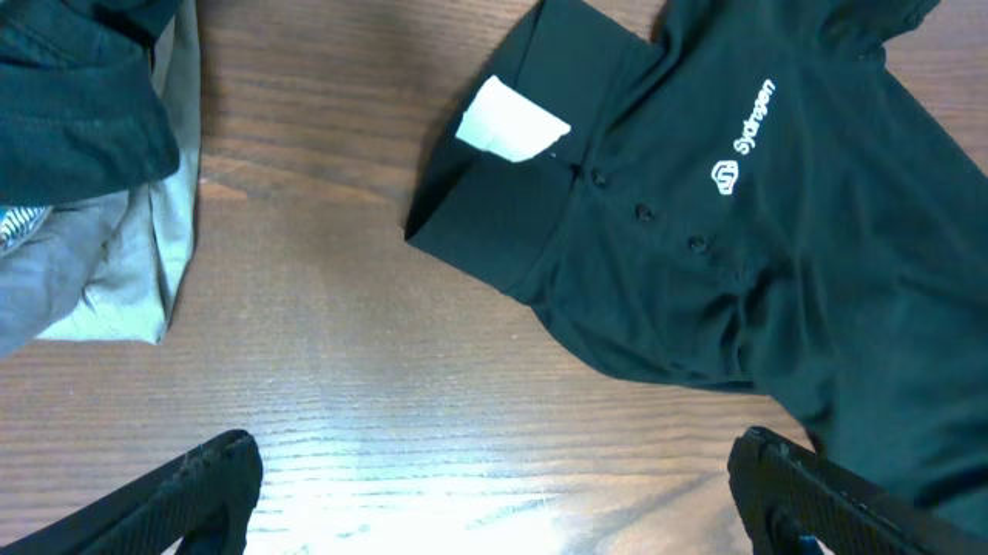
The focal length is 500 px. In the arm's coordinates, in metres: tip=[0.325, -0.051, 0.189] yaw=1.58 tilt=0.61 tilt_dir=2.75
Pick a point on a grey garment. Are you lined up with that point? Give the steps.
Grey garment: pixel (121, 313)
Going straight down, the gripper lands at: (402, 370)
Gap right in the image ≈ -0.133 m
Gap up in the image ≈ 0.030 m
Image right, in the arm's axes = (cos(yaw), sin(yaw)) = (cos(1.58), sin(1.58)) = (-0.009, 1.000)
Image up, in the arm's axes = (-sin(yaw), cos(yaw)) = (-1.000, -0.009)
Move = gap right × image right + gap up × image up = -0.133 × (-0.009, 1.000) + 0.030 × (-1.000, -0.009) = (-0.029, -0.133) m
New position = tip + move = (0.325, -0.051) + (-0.029, -0.133) = (0.296, -0.184) m
Length of the move = √((-0.029)² + (-0.133)²) = 0.136 m
Lined up (within 0.02 m)? 0.136 ≥ 0.02, so no
